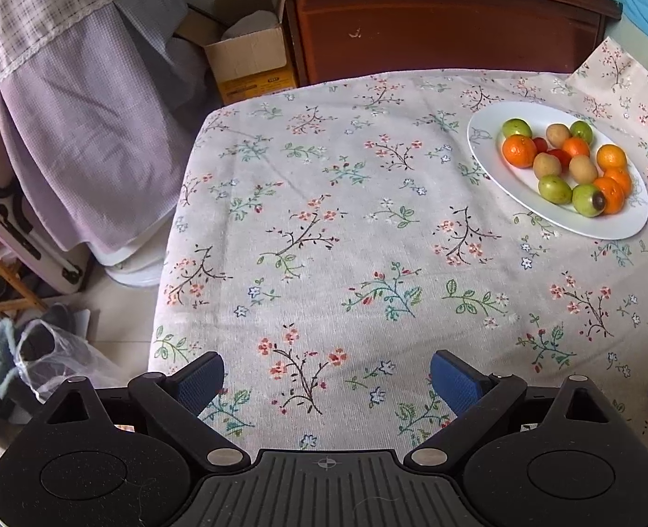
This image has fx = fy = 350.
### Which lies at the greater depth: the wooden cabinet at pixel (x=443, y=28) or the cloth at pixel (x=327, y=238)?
The wooden cabinet.

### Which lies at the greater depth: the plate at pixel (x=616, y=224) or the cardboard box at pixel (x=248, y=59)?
The cardboard box.

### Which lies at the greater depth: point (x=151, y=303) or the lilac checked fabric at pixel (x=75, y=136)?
Point (x=151, y=303).

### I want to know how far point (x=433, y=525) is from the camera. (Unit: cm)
4.1 centimetres.

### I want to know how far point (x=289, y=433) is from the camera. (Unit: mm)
175 millimetres.

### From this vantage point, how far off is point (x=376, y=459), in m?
0.059 metres.

